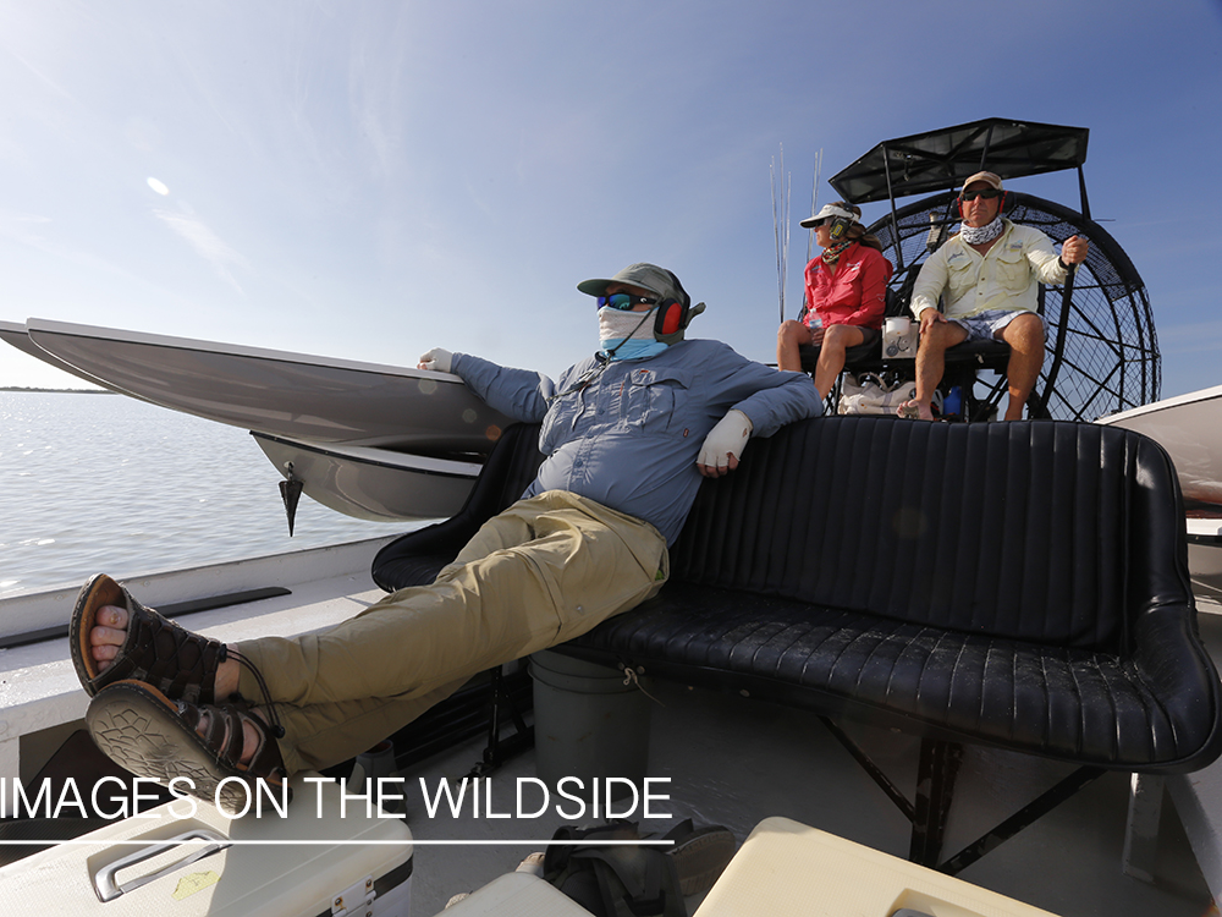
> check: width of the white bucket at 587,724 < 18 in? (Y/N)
Y.
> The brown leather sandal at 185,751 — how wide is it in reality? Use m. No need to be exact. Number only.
0.11
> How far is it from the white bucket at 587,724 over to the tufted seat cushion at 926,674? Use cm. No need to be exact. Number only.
61
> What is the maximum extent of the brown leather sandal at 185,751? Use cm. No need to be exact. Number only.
25
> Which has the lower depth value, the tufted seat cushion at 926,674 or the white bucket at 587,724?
tufted seat cushion
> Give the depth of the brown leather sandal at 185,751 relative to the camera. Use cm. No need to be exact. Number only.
90
